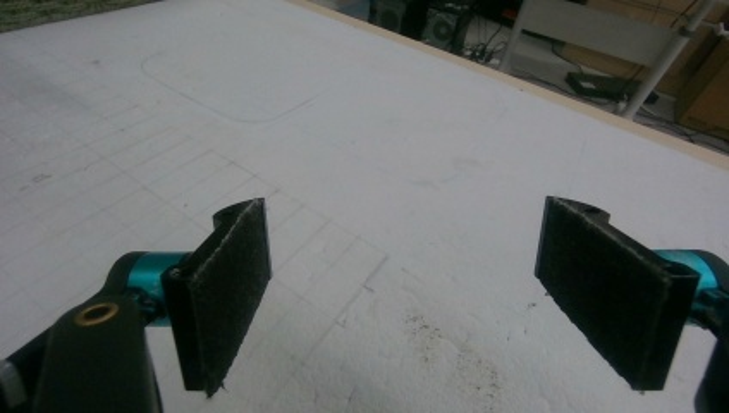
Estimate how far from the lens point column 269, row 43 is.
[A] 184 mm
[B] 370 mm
B

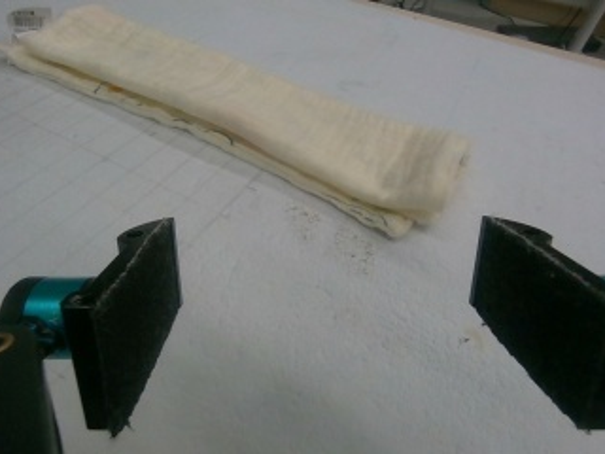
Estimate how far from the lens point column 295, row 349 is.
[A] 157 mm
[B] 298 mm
A

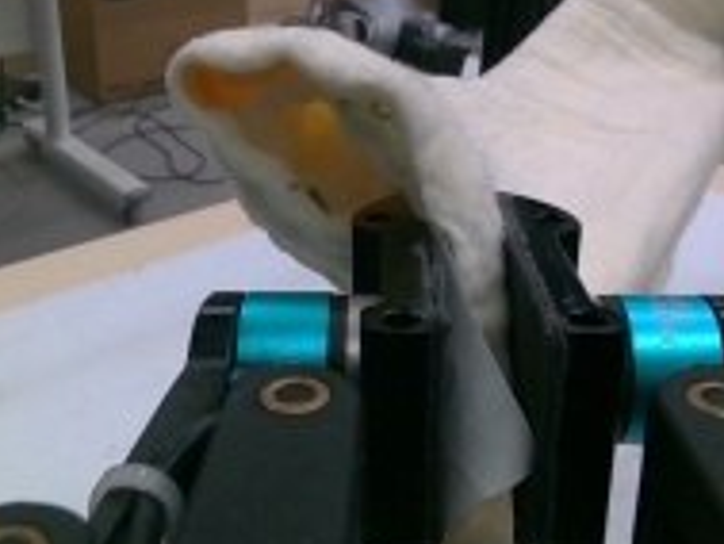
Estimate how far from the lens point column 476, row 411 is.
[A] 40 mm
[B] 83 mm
B

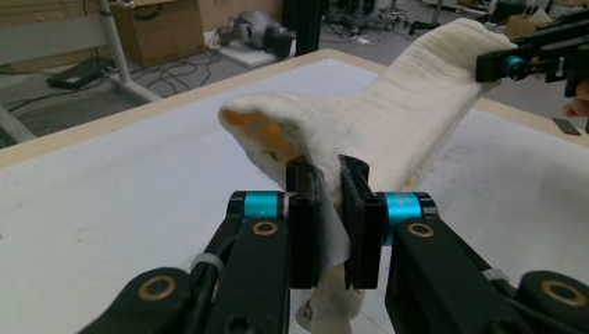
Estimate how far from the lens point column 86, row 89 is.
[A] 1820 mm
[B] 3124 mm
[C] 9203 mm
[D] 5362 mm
A

